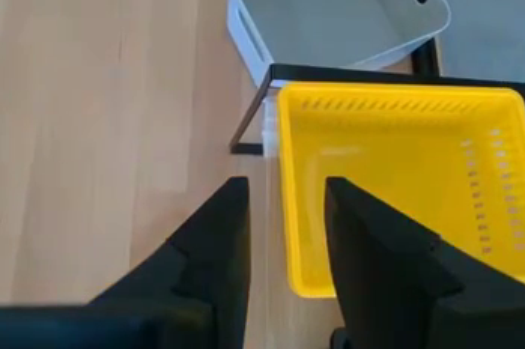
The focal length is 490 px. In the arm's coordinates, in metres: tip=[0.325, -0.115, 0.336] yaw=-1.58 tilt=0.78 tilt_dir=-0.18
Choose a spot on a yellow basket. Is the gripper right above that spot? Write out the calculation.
Yellow basket: at (415, 181)
Where the gripper would land: (192, 295)
Gap right in the picture ≈ 0.133 m
Gap up in the picture ≈ 0.063 m
Picture right, in the arm's axes = (cos(yaw), sin(yaw)) = (cos(-1.58), sin(-1.58)) = (-0.009, -1.000)
Picture up, in the arm's axes = (-sin(yaw), cos(yaw)) = (1.000, -0.009)
Move = gap right * picture right + gap up * picture up = 0.133 * (-0.009, -1.000) + 0.063 * (1.000, -0.009) = (0.062, -0.134) m
Goal = tip + move = (0.325, -0.115) + (0.062, -0.134) = (0.387, -0.249) m
Distance to move = sqrt(0.062^2 + (-0.134)^2) = 0.148 m
Lined up (within 0.02 m)? 0.148 >= 0.02, so no
